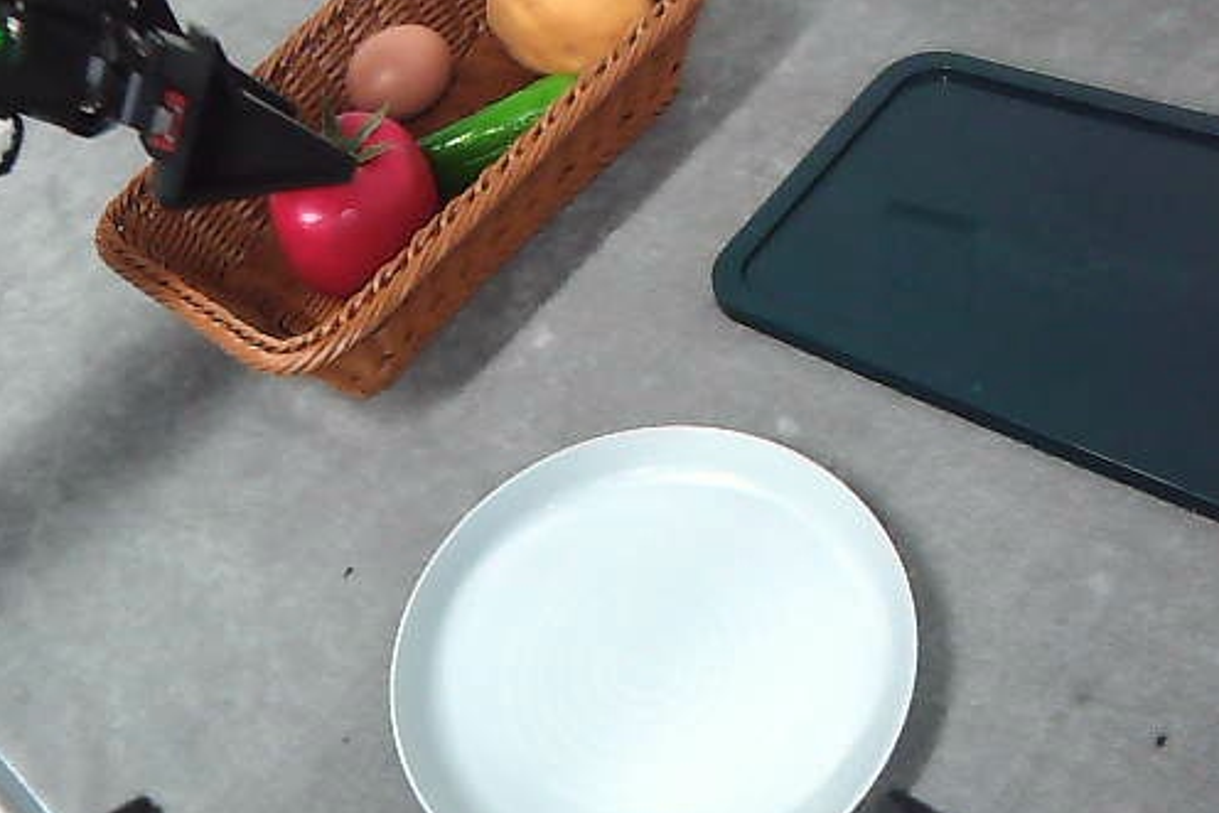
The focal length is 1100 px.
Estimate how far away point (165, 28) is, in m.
0.425
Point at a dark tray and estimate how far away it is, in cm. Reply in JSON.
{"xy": [1053, 264], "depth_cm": 42.6}
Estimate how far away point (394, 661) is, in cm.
41.5
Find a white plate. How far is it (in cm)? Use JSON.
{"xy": [654, 666], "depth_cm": 39.6}
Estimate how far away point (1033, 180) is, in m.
0.450
